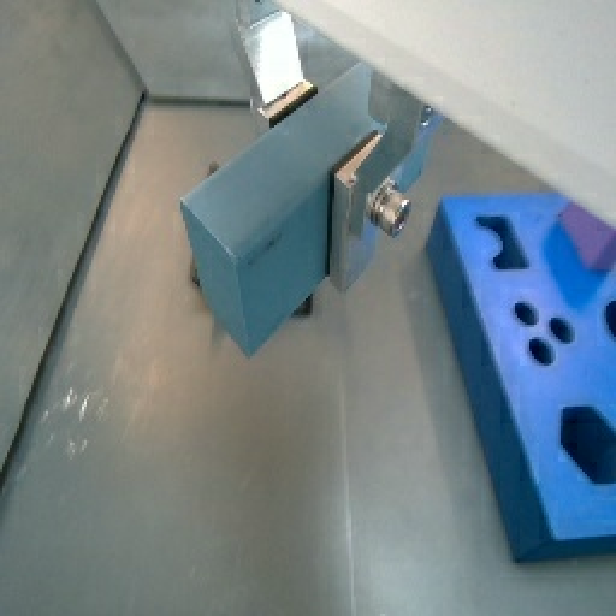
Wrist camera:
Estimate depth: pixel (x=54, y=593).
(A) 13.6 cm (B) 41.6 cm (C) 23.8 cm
(C)
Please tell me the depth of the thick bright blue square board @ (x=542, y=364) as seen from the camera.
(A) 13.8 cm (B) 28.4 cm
(B)
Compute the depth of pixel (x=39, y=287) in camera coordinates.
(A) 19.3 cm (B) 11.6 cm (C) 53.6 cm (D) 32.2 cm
(D)
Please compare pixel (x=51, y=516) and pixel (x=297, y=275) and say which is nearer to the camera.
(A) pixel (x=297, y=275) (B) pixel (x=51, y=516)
(A)
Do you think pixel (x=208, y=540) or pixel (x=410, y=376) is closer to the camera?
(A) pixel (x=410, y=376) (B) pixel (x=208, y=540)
(B)
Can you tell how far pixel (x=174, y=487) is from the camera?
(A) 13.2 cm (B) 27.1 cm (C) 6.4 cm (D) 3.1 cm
(B)
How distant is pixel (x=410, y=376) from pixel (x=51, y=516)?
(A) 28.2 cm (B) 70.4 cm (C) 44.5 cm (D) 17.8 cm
(A)
